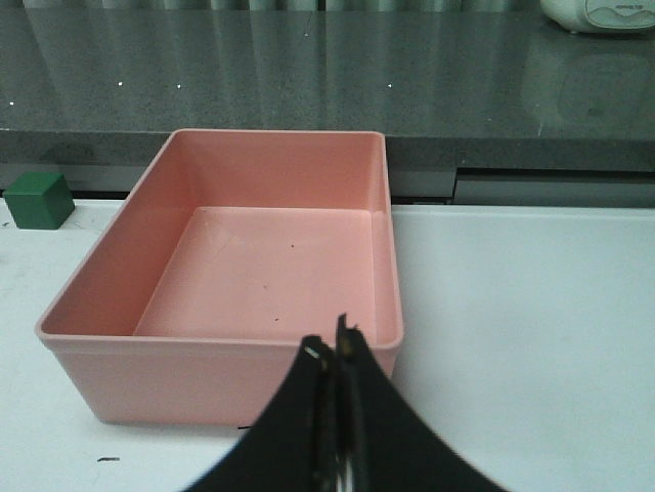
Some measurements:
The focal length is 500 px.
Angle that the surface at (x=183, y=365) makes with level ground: 87 deg
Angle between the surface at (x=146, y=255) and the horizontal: 87 deg
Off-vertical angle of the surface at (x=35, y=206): 0 deg
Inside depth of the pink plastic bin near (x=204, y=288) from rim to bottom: 9.8 centimeters
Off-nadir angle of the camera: 53 deg
